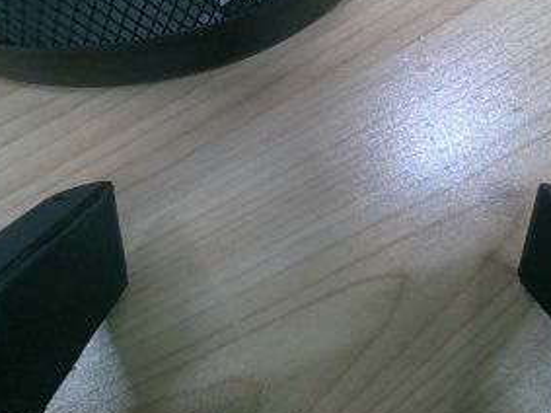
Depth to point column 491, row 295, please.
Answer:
The depth is 4.1 inches.
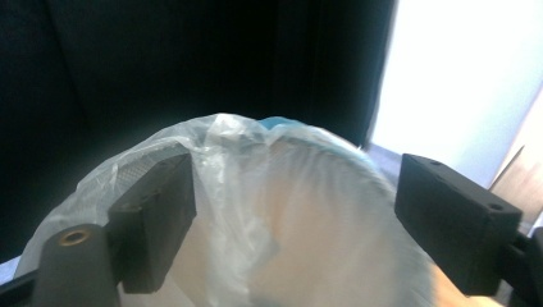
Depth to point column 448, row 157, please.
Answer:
The depth is 61.8 inches.
